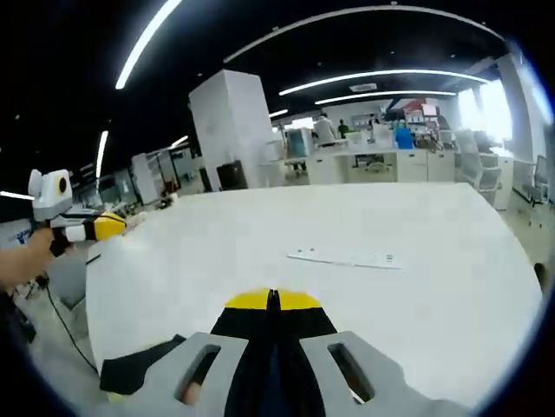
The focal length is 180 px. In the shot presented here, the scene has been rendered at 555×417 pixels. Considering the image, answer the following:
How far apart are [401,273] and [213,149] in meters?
3.343

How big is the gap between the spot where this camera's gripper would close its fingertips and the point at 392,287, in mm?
273

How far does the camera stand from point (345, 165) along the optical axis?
2.679 m

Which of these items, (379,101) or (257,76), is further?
(379,101)

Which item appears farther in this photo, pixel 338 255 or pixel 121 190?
pixel 121 190

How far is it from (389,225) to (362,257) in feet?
0.556

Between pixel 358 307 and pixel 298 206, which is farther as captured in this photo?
pixel 298 206

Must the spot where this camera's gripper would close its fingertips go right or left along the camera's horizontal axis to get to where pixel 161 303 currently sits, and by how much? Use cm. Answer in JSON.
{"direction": "left", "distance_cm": 29.9}

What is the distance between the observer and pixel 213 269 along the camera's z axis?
475mm

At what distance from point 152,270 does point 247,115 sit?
2973 mm

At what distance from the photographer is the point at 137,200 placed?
6441 millimetres

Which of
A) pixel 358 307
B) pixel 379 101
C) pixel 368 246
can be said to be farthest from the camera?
pixel 379 101

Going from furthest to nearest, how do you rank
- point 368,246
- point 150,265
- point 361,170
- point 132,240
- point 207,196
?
point 361,170
point 207,196
point 132,240
point 150,265
point 368,246

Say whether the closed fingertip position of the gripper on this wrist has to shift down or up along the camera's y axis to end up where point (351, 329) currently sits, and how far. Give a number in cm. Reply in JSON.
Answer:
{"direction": "down", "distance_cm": 13.5}

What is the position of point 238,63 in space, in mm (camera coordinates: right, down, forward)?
(-638, -2644, 2529)

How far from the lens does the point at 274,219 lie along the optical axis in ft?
2.321

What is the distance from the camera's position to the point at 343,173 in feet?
8.462

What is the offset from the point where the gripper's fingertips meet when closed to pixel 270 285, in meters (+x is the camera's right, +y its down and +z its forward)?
(-0.020, 0.110, 0.250)

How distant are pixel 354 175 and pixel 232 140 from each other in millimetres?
2777

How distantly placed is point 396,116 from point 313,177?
4818mm

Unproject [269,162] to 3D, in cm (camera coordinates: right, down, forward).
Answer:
(-7.1, -69.2, 268.4)

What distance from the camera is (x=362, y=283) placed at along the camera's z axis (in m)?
0.311

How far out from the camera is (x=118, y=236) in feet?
3.341

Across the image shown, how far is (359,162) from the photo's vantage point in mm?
4428

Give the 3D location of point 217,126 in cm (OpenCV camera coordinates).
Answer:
(-98.5, -143.9, 285.9)

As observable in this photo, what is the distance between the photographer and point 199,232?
2.471 feet

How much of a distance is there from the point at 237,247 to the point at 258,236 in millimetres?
80
